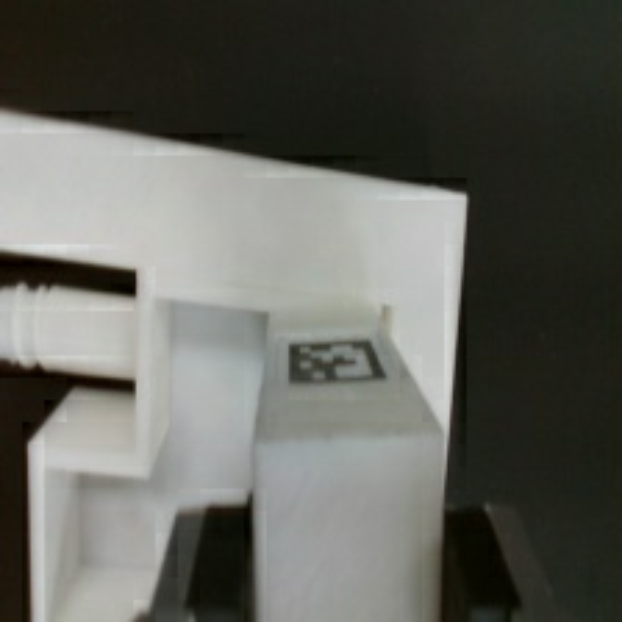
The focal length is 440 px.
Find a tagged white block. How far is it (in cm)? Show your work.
Pixel: (348, 445)
Edge pixels: (256, 465), (442, 465)
Size in the image = 442 - 256 = 186 px
Real size ≈ 2.9 cm
Depth = focal length × real size / size in the image = 440 × 2.9 / 186 = 6.9 cm
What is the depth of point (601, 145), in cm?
15.7
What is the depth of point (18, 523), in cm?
15.8
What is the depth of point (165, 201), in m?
0.121
